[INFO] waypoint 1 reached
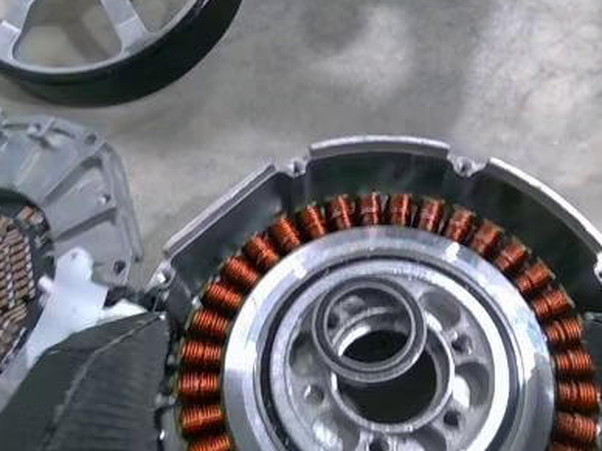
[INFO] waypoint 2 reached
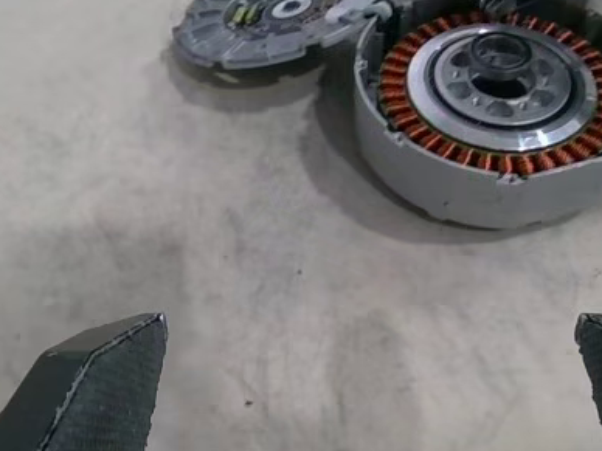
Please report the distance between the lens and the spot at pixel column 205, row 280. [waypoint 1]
The distance from the camera to the spot at pixel column 205, row 280 is 12.4 centimetres.
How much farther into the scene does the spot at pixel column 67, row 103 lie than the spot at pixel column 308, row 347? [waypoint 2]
From the viewpoint, the spot at pixel column 67, row 103 is farther than the spot at pixel column 308, row 347 by approximately 6.9 centimetres.
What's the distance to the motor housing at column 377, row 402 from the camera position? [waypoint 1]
The estimated depth of the motor housing at column 377, row 402 from the camera is 10.8 centimetres.
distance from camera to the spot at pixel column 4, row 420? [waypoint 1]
Along the camera's viewing axis, the spot at pixel column 4, row 420 is 6.5 centimetres out.
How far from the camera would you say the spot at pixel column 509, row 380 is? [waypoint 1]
The camera is separated from the spot at pixel column 509, row 380 by 10.8 centimetres.
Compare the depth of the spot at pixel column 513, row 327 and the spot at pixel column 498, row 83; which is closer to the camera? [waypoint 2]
When the spot at pixel column 513, row 327 and the spot at pixel column 498, row 83 are compared by distance to the camera, the closer is the spot at pixel column 513, row 327.
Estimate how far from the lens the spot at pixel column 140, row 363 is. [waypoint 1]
The picture puts the spot at pixel column 140, row 363 at a depth of 9.4 centimetres.
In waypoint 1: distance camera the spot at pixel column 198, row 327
From where the picture was taken, the spot at pixel column 198, row 327 is about 11.7 centimetres away.
